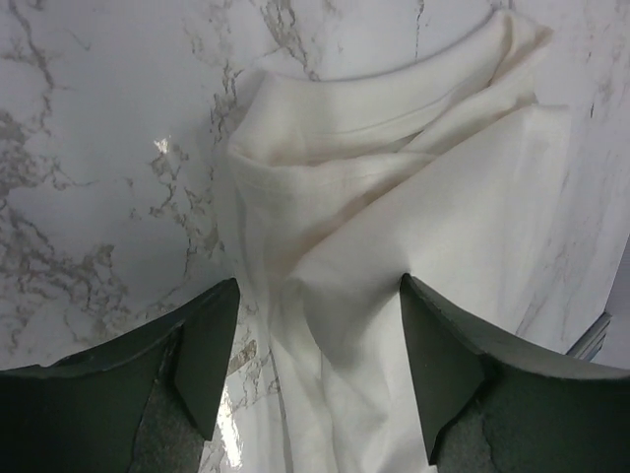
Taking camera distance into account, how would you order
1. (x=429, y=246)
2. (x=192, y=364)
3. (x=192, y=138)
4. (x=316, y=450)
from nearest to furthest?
(x=192, y=364), (x=192, y=138), (x=429, y=246), (x=316, y=450)

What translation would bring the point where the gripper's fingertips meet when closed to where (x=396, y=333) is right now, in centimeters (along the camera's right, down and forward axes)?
(3.4, 2.2, 1.3)

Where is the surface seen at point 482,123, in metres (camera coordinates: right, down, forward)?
(0.086, -0.061, 0.204)

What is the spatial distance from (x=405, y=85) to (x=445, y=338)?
12.5 centimetres

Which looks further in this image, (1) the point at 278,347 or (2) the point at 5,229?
(1) the point at 278,347

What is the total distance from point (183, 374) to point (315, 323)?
5.7 centimetres

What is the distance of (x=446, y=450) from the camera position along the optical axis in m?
0.095

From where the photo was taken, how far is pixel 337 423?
17.4cm

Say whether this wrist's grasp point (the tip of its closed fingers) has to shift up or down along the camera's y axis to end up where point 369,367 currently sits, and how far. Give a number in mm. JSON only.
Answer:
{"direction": "down", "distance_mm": 33}

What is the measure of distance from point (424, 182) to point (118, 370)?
5.40 inches

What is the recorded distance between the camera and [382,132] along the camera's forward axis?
0.578 feet

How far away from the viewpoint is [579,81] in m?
0.292

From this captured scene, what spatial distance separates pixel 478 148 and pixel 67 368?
0.187 m

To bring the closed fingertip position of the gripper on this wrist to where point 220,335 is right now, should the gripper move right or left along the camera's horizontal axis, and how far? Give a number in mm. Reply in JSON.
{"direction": "left", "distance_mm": 30}

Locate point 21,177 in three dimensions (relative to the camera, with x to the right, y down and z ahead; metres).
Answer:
(-0.078, -0.016, 0.100)

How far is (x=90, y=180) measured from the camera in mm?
110

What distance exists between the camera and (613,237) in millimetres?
516

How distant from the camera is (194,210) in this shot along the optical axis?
0.133 metres

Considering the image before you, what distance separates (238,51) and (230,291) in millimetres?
81

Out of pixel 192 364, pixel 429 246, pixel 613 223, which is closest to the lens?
pixel 192 364

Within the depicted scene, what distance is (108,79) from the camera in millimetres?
105

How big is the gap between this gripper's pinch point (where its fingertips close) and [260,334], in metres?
0.040

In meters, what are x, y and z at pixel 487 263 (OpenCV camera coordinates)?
(0.087, 0.013, 0.200)

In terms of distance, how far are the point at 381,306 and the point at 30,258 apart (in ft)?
0.377

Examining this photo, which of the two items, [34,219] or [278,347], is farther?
[278,347]

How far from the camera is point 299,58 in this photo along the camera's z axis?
13.9 cm
